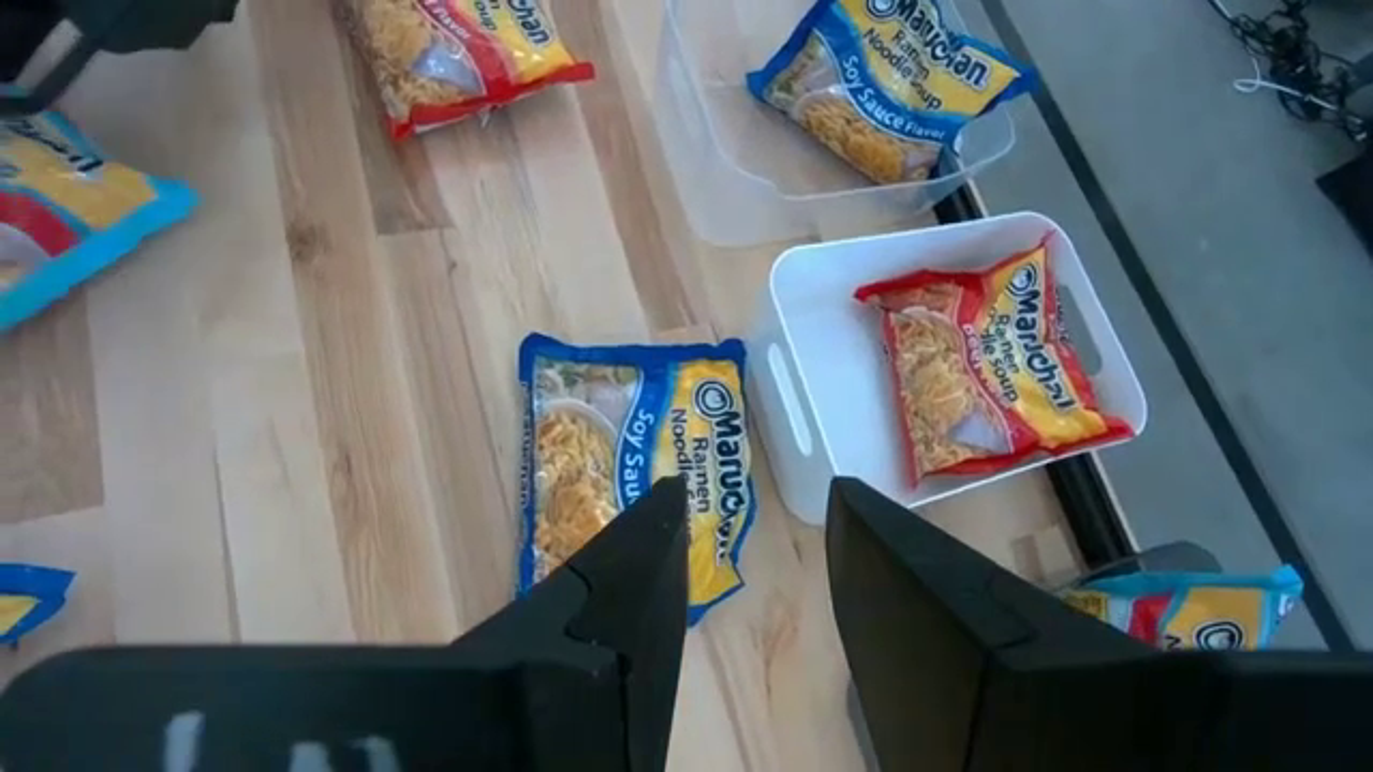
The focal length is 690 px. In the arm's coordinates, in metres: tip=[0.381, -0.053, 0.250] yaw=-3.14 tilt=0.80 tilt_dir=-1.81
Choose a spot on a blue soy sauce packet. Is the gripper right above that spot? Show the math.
Blue soy sauce packet: at (629, 464)
Spot straight below the gripper: (591, 631)
Offset right in the image ≈ 0.010 m
Offset up in the image ≈ 0.075 m
Image right, in the arm's axes = (cos(yaw), sin(yaw)) = (cos(-3.14), sin(-3.14)) = (-1.000, -0.002)
Image up, in the arm's axes = (-sin(yaw), cos(yaw)) = (0.002, -1.000)
Move = offset right × image right + offset up × image up = 0.010 × (-1.000, -0.002) + 0.075 × (0.002, -1.000) = (-0.010, -0.075) m
Target = tip + move = (0.381, -0.053) + (-0.010, -0.075) = (0.371, -0.128) m
Distance to move = √((-0.010)² + (-0.075)²) = 0.076 m
Lined up (within 0.02 m)? 0.076 ≥ 0.02, so no
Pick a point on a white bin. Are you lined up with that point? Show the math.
White bin: at (805, 408)
Spot straight below the gripper: (591, 631)
Offset right in the image ≈ 0.088 m
Offset up in the image ≈ 0.097 m
Image right, in the arm's axes = (cos(yaw), sin(yaw)) = (cos(-3.14), sin(-3.14)) = (-1.000, -0.002)
Image up, in the arm's axes = (-sin(yaw), cos(yaw)) = (0.002, -1.000)
Move = offset right × image right + offset up × image up = 0.088 × (-1.000, -0.002) + 0.097 × (0.002, -1.000) = (-0.088, -0.097) m
Target = tip + move = (0.381, -0.053) + (-0.088, -0.097) = (0.293, -0.150) m
Distance to move = √((-0.088)² + (-0.097)²) = 0.131 m
Lined up (within 0.02 m)? 0.131 ≥ 0.02, so no
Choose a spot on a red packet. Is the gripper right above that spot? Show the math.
Red packet: at (987, 367)
Spot straight below the gripper: (591, 631)
Offset right in the image ≈ 0.208 m
Offset up in the image ≈ 0.141 m
Image right, in the arm's axes = (cos(yaw), sin(yaw)) = (cos(-3.14), sin(-3.14)) = (-1.000, -0.002)
Image up, in the arm's axes = (-sin(yaw), cos(yaw)) = (0.002, -1.000)
Move = offset right × image right + offset up × image up = 0.208 × (-1.000, -0.002) + 0.141 × (0.002, -1.000) = (-0.208, -0.141) m
Target = tip + move = (0.381, -0.053) + (-0.208, -0.141) = (0.173, -0.194) m
Distance to move = √((-0.208)² + (-0.141)²) = 0.251 m
Lined up (within 0.02 m)? 0.251 ≥ 0.02, so no
